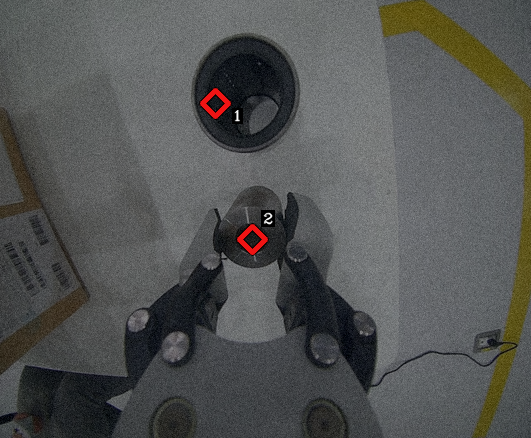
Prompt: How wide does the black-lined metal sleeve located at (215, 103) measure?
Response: approx. 5.1 cm

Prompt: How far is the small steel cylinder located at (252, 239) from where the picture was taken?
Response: approx. 10.7 cm

